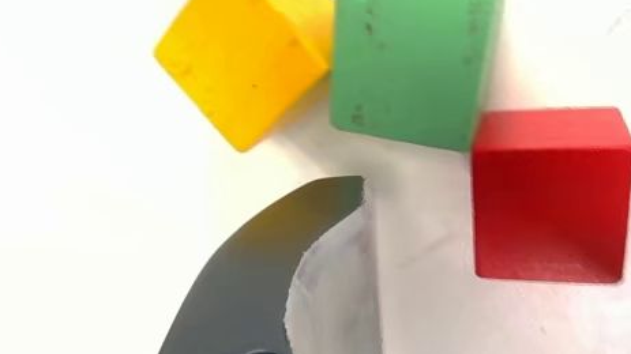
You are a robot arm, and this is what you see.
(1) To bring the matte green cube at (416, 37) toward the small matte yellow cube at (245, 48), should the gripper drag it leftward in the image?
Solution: yes
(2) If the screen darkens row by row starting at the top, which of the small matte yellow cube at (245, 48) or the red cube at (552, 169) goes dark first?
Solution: the small matte yellow cube
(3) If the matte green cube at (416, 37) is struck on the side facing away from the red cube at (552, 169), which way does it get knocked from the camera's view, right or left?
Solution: right
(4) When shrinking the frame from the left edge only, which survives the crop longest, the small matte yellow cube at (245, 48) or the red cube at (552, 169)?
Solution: the red cube
